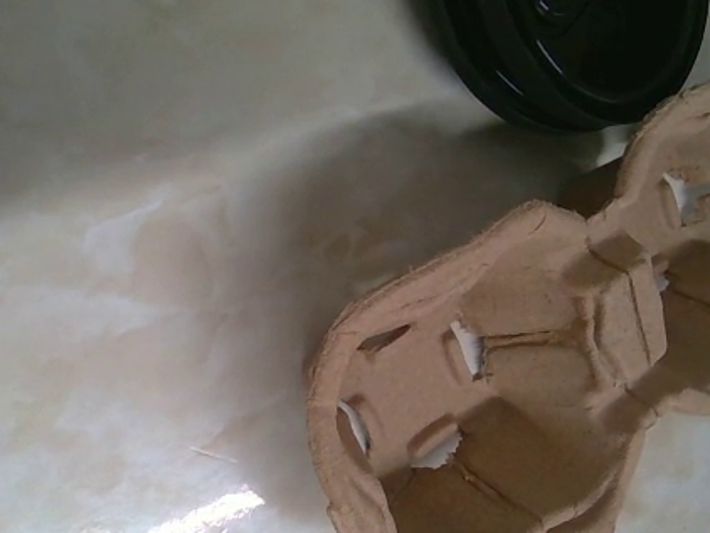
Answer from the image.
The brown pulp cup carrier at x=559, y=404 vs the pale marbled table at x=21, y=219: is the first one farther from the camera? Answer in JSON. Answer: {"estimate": true}
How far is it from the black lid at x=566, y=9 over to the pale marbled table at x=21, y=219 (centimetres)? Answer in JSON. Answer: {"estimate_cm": 16.2}
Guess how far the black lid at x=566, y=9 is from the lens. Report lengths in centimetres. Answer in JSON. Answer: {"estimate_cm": 20.4}
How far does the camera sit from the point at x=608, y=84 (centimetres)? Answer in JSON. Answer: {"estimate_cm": 19.8}
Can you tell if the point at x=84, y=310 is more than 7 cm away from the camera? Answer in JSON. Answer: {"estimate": true}
